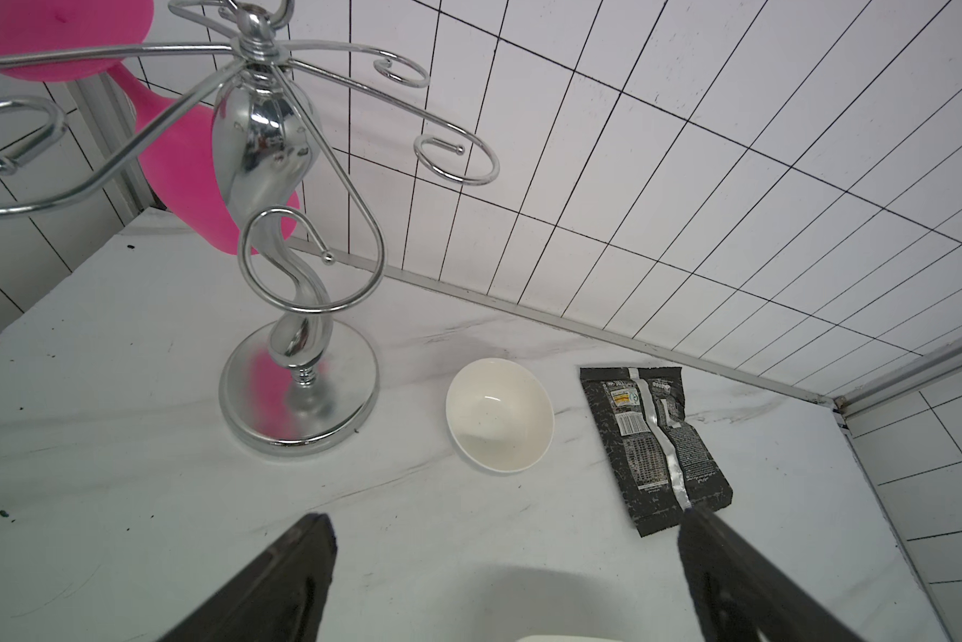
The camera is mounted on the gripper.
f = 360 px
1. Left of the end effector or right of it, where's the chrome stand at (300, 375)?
left
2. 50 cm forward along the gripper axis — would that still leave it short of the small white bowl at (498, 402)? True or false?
false
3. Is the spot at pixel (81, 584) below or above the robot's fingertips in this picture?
below
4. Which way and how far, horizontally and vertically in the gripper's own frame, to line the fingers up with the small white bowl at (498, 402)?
right 0.1 cm / down 18.4 cm
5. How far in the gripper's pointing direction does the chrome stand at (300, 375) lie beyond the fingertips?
23.4 cm
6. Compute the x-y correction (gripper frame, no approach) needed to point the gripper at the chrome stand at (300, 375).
left 19.4 cm / down 11.9 cm
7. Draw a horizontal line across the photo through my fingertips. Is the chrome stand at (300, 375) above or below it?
above
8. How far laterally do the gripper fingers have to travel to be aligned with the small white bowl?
right 0.1 cm
